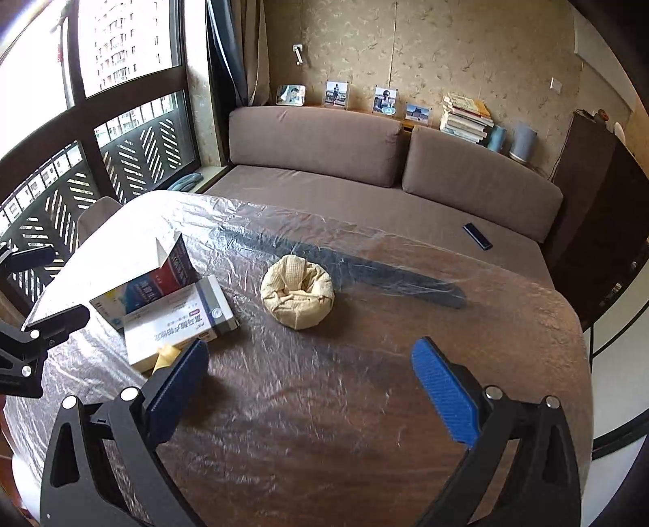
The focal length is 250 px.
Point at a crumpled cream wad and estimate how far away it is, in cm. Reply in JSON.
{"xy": [298, 296], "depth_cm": 18.2}
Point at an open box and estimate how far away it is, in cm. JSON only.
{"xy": [150, 283], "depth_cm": 17.1}
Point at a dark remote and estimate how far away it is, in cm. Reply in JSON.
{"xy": [478, 236], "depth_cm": 95.7}
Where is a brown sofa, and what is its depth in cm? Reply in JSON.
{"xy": [324, 146], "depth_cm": 110.7}
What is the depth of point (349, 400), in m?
0.151
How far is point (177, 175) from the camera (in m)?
1.232
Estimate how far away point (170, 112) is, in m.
1.039
